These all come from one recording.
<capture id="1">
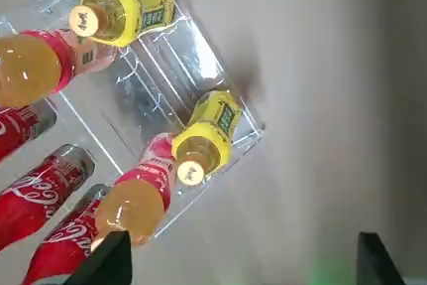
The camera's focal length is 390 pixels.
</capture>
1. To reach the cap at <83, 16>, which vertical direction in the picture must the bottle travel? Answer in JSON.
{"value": "up"}
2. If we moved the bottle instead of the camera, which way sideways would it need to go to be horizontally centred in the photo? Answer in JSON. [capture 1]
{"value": "right"}
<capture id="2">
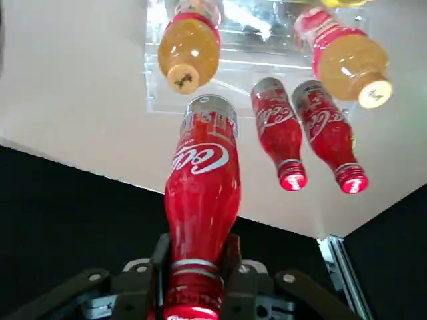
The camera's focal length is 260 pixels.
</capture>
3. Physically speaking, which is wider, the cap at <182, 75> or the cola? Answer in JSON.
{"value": "cola"}
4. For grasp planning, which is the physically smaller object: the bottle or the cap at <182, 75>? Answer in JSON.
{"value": "cap"}
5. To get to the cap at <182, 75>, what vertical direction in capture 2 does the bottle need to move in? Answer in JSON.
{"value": "up"}
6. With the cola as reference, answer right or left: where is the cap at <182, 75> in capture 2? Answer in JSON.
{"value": "left"}
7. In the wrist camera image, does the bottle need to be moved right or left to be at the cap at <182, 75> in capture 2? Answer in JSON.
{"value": "left"}
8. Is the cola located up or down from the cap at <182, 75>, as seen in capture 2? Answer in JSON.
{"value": "down"}
